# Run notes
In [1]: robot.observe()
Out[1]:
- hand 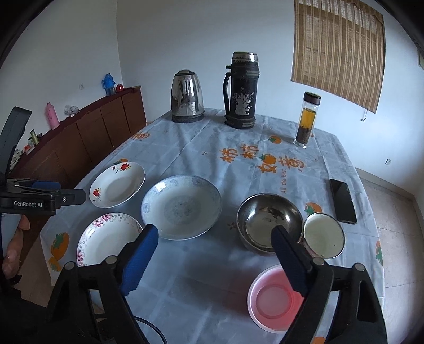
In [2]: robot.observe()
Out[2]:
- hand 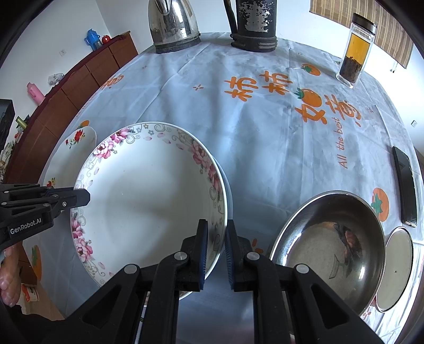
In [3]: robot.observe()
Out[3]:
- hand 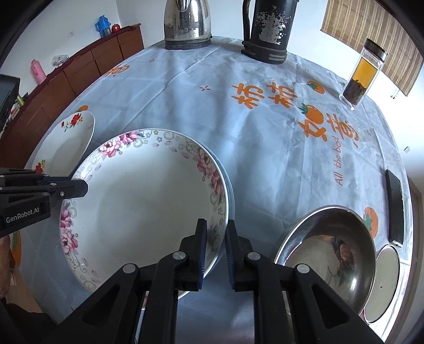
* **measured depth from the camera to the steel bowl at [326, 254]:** 116 mm
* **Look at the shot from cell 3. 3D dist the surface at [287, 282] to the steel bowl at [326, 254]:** 90 mm
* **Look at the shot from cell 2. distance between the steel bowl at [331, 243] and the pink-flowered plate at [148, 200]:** 184 mm
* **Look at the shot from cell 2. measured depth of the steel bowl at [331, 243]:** 113 mm
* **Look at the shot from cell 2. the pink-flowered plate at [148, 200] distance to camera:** 158 mm
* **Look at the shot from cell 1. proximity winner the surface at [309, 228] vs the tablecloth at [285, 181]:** the surface at [309, 228]
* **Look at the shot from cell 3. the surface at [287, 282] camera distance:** 62 mm
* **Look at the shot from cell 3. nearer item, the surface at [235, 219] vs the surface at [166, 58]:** the surface at [235, 219]
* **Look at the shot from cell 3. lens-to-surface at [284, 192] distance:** 180 mm
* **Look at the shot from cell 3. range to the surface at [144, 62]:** 341 mm
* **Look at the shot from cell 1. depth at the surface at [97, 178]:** 400 mm
